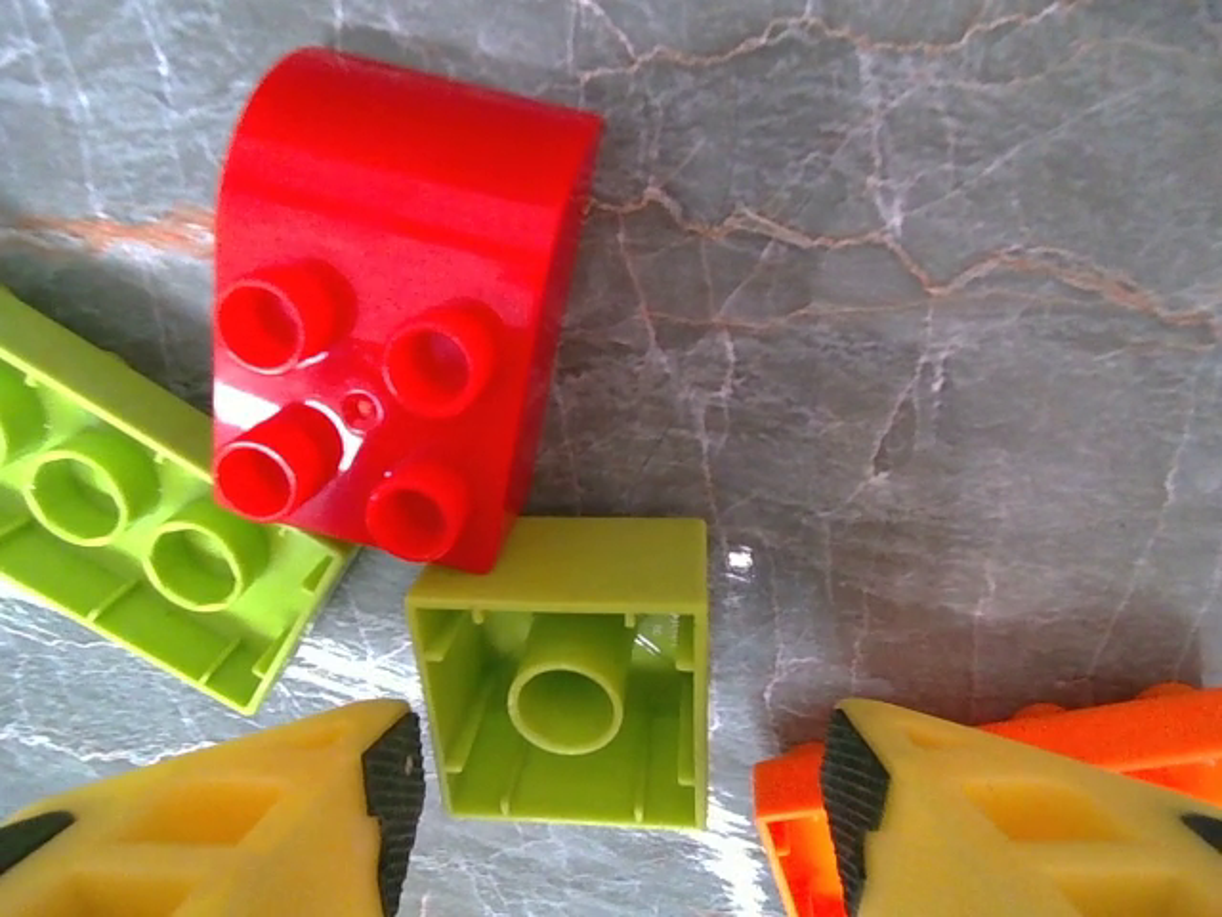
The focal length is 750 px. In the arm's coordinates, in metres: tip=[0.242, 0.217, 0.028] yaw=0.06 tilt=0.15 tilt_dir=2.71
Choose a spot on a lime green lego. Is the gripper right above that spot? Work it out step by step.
Lime green lego: pixel (562, 660)
Spot straight below the gripper: (621, 733)
Gap right in the picture ~ -0.005 m
Gap up in the picture ~ 0.016 m
Picture right, in the arm's axes = (cos(yaw), sin(yaw)) = (cos(0.06), sin(0.06)) = (0.998, 0.060)
Picture up, in the arm's axes = (-sin(yaw), cos(yaw)) = (-0.060, 0.998)
Move = gap right * picture right + gap up * picture up = -0.005 * (0.998, 0.060) + 0.016 * (-0.060, 0.998) = (-0.006, 0.016) m
New position = tip + move = (0.242, 0.217) + (-0.006, 0.016) = (0.236, 0.233) m
Distance to move = sqrt((-0.006)**2 + 0.016**2) = 0.017 m
Lined up (within 0.02 m)? 0.017 < 0.02, so yes
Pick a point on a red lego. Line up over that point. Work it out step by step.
Red lego: pixel (401, 209)
Spot straight below the gripper: (621, 733)
Gap right in the picture ~ -0.019 m
Gap up in the picture ~ 0.062 m
Picture right, in the arm's axes = (cos(yaw), sin(yaw)) = (cos(0.06), sin(0.06)) = (0.998, 0.060)
Picture up, in the arm's axes = (-sin(yaw), cos(yaw)) = (-0.060, 0.998)
Move = gap right * picture right + gap up * picture up = -0.019 * (0.998, 0.060) + 0.062 * (-0.060, 0.998) = (-0.023, 0.061) m
New position = tip + move = (0.242, 0.217) + (-0.023, 0.061) = (0.219, 0.278) m
Distance to move = sqrt((-0.023)**2 + 0.061**2) = 0.065 m
Lined up already (within 0.02 m)? 0.065 >= 0.02, so no
